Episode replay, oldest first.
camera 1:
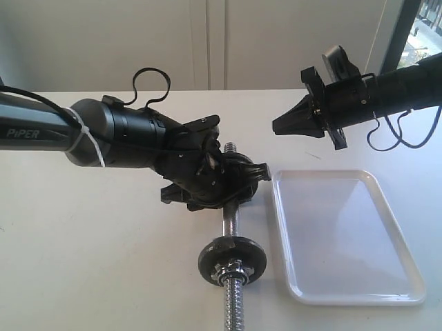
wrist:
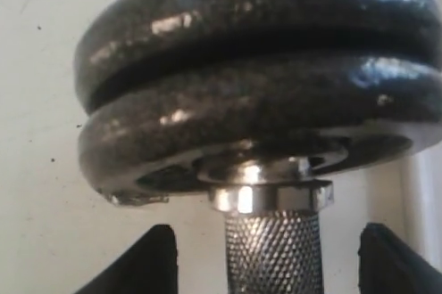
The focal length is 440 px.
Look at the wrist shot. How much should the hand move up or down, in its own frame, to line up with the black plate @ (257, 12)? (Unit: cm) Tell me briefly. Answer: You need 6.6 cm up.
